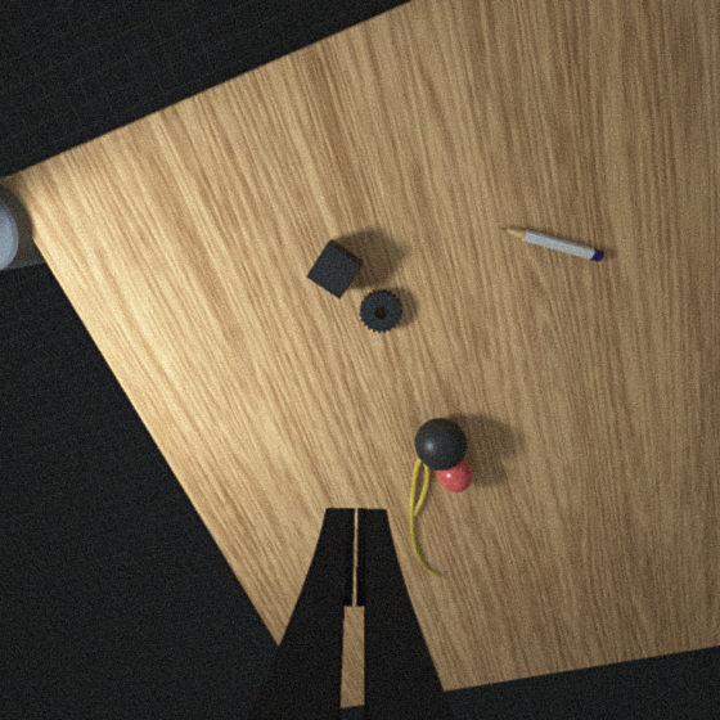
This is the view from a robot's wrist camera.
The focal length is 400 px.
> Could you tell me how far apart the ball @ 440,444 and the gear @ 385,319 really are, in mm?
140
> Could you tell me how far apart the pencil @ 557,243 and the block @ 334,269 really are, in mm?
210
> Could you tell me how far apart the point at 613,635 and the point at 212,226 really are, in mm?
758
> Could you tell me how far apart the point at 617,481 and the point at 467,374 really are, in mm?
236
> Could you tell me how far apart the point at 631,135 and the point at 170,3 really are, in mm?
1237
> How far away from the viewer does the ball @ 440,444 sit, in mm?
409
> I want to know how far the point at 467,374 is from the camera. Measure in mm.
435
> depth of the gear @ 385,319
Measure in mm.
401
